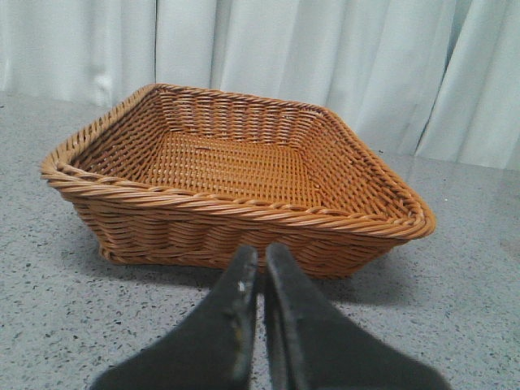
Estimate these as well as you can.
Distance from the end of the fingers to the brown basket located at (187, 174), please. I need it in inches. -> roughly 10.9 in
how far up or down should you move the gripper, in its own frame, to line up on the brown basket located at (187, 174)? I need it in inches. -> 2.3 in down
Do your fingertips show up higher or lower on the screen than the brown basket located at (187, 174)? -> lower
